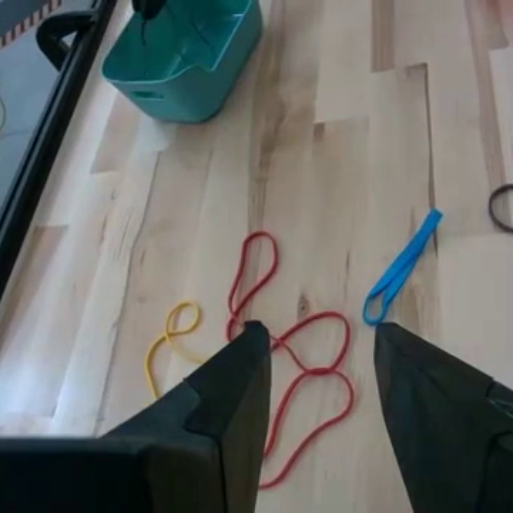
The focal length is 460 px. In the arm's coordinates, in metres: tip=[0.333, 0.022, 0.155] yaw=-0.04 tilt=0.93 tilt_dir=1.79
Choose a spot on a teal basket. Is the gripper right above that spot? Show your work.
Teal basket: pixel (187, 87)
Spot straight below the gripper: (403, 447)
Gap right in the picture ≈ -0.127 m
Gap up in the picture ≈ 0.269 m
Picture right, in the arm's axes = (cos(yaw), sin(yaw)) = (cos(-0.04), sin(-0.04)) = (0.999, -0.040)
Picture up, in the arm's axes = (-sin(yaw), cos(yaw)) = (0.040, 0.999)
Move = gap right × picture right + gap up × picture up = -0.127 × (0.999, -0.040) + 0.269 × (0.040, 0.999) = (-0.116, 0.274) m
New position = tip + move = (0.333, 0.022) + (-0.116, 0.274) = (0.217, 0.296) m
Distance to move = √((-0.116)² + 0.274²) = 0.298 m
Lined up (within 0.02 m)? 0.298 ≥ 0.02, so no
